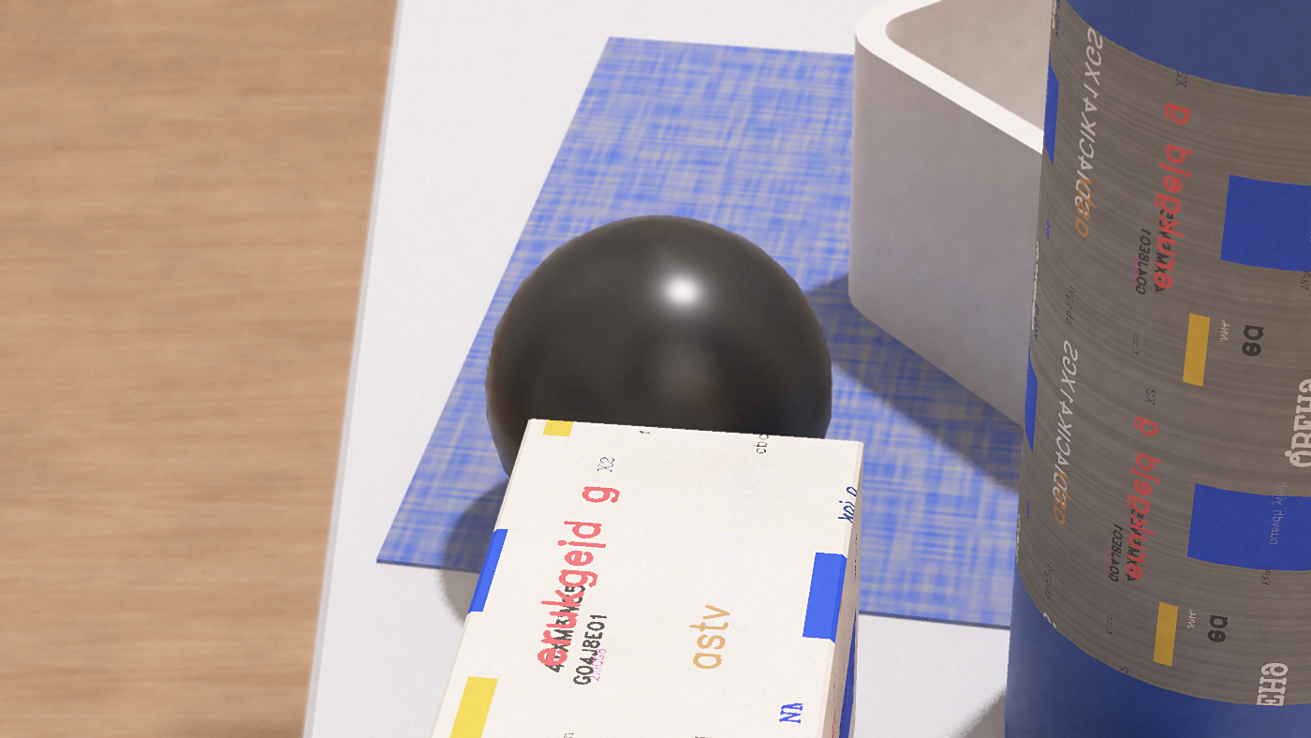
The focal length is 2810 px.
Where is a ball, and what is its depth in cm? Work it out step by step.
Position in the image: (658, 338)
Endpoints: (489, 357), (816, 317)
Size in the image = sqrt((816 - 489)^2 + (357 - 317)^2) = 329 px
Actual size: about 6.2 cm
Depth = focal length * actual size / size in the image = 2810 * 6.2 / 329 = 53.0 cm
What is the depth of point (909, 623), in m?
0.53
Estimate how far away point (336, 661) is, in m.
0.53
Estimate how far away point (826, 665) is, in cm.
42.6
